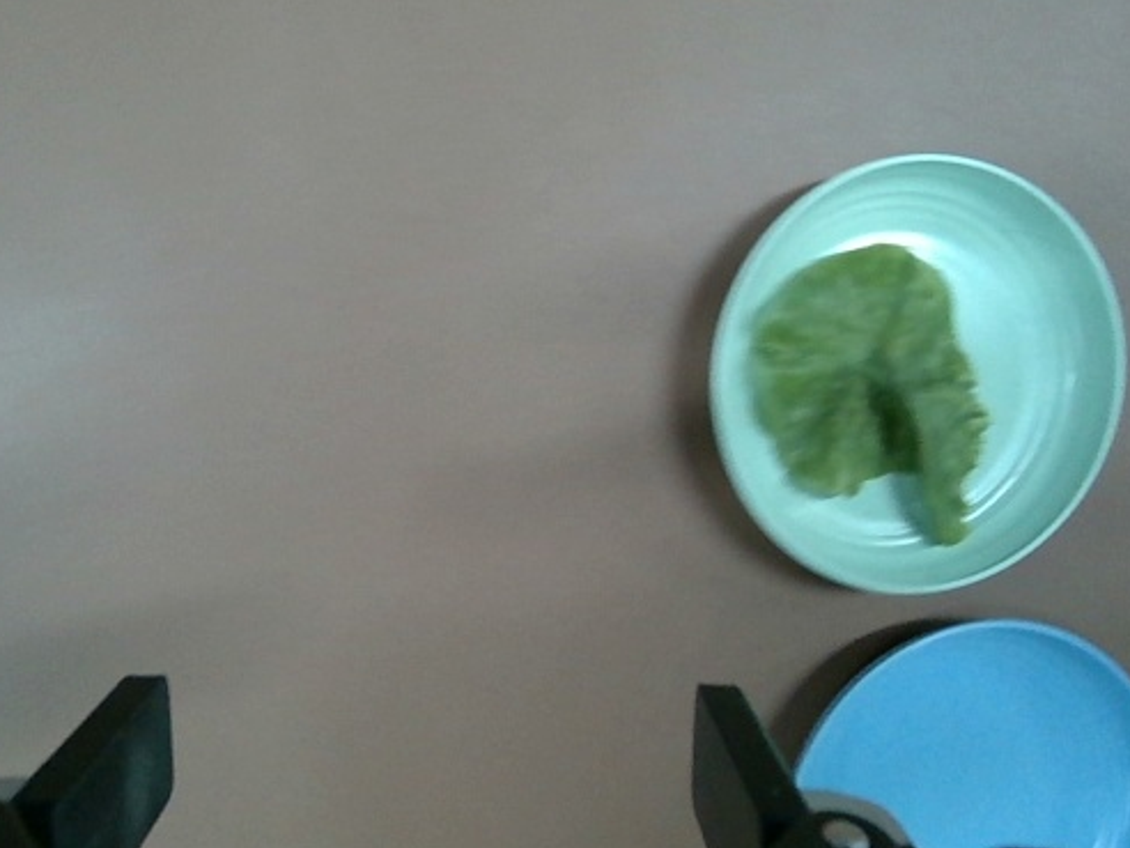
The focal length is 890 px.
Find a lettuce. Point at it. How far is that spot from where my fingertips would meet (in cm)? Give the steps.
Where the fingertips would meet: at (433, 725), depth ≈ 16.4 cm
Lettuce: at (867, 387), depth ≈ 40.7 cm
Ahead = object depth − fingertip depth = 40.7 − 16.4 = 24.3 cm
Right of the fingertips ≈ 18.3 cm
Down from the fingertips ≈ -6.3 cm
Total distance = √(ahead² + right² + down²) = √(24.3² + 18.3² + (-6.3)²) = 31.1 cm
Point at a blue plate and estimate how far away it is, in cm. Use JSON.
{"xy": [1011, 748], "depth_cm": 43.6}
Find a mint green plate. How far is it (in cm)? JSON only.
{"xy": [1057, 288], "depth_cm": 41.3}
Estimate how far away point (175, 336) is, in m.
0.382
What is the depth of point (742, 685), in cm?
42.5
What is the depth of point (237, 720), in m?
0.397
